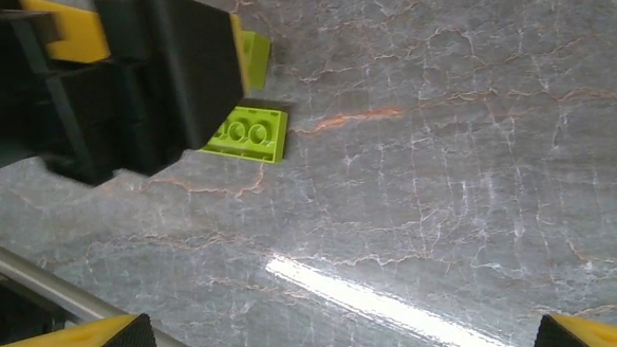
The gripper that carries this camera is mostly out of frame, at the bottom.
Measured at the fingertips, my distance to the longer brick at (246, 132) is 7.5 inches.
